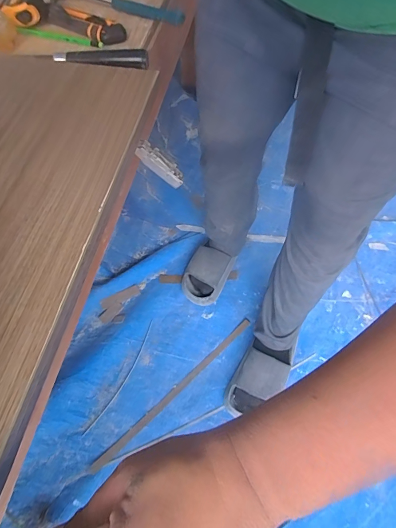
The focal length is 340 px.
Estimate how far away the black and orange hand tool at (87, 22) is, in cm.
52.6
